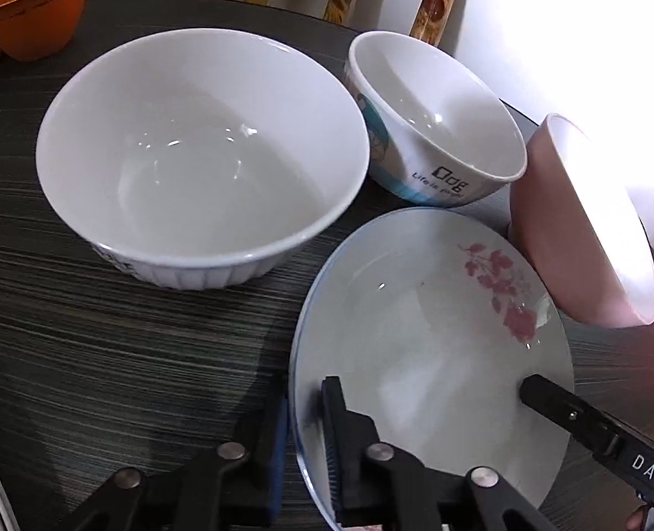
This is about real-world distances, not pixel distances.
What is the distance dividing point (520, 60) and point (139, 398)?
63.2cm

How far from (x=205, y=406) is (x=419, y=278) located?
116 mm

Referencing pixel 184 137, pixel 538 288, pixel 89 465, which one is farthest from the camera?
pixel 538 288

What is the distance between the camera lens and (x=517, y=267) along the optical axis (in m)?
0.176

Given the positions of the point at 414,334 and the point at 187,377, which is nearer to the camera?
the point at 187,377

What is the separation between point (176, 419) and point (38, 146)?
0.111 meters

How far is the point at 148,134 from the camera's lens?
0.128m

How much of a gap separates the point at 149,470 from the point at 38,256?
107 millimetres

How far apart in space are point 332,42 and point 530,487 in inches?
13.95

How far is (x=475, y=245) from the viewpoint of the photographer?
0.173 metres

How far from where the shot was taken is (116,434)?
0.329ft

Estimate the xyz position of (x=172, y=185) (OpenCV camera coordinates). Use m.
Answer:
(-0.069, -0.037, 0.138)

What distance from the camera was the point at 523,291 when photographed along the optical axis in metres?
0.176

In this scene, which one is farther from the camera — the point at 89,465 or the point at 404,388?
the point at 404,388

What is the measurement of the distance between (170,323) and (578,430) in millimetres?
205

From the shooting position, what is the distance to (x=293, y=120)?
0.136m

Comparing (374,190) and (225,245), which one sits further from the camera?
(374,190)

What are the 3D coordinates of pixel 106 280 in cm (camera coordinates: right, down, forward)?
(-9.3, 0.5, 12.2)

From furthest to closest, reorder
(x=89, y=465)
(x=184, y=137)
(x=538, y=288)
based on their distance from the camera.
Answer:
(x=538, y=288) → (x=184, y=137) → (x=89, y=465)

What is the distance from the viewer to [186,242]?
134 millimetres

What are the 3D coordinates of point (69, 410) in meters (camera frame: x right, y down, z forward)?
(-0.102, 0.055, 0.096)

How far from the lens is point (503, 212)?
0.772 feet

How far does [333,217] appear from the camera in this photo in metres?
0.096
